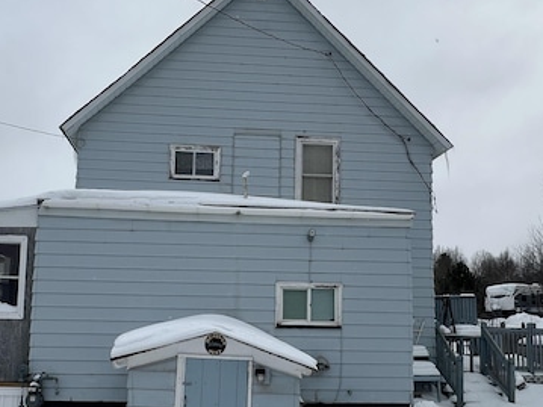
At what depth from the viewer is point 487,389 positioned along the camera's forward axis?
11.6 meters

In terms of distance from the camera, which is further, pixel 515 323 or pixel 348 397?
pixel 515 323

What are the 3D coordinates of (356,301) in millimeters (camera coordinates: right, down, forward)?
(1381, 1616, 9231)

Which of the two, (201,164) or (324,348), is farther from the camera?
(201,164)

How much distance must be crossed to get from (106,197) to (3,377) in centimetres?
330

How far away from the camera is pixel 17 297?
8.83m

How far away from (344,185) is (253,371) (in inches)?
258

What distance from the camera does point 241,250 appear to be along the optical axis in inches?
361

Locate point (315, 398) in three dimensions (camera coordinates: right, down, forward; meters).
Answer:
(0.72, 3.18, 9.01)

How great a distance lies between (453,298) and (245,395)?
9.74 metres

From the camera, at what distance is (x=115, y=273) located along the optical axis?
889 cm

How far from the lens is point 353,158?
42.6 ft

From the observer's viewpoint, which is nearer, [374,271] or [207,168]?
[374,271]

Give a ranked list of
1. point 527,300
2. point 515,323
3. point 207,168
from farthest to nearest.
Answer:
point 527,300 > point 515,323 > point 207,168

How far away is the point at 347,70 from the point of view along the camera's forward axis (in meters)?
13.4

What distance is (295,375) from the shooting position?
23.1ft

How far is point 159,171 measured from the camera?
493 inches

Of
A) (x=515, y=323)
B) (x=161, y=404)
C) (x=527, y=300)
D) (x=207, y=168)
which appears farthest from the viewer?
(x=527, y=300)

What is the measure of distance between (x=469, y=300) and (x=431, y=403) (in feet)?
19.3

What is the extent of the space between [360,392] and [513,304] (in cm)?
3398

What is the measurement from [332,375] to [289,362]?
239cm

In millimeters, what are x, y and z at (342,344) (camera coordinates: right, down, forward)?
(1158, 2300, 9129)

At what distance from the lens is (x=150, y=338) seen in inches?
274
